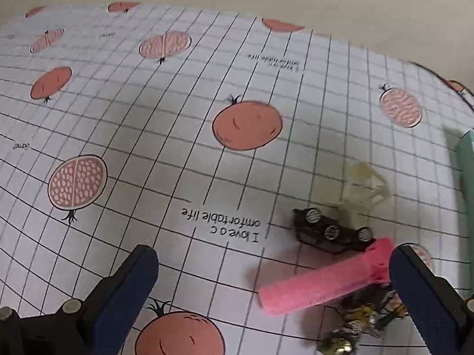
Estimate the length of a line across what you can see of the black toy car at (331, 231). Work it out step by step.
True span ≈ 2.5 cm
Endpoints: (324, 251), (336, 220)
Span in the image = √((336 − 324)² + (251 − 220)²) = 33 px
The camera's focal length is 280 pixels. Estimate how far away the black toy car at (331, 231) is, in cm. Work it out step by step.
Depth = focal length × true span / span in the image = 280 × 2.5 / 33 = 21.2 cm
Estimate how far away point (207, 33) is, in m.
0.345
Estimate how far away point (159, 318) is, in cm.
17.7
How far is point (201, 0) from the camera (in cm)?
42.2
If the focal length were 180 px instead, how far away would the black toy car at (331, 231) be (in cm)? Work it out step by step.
Depth = focal length × true span / span in the image = 180 × 2.5 / 33 = 13.6 cm
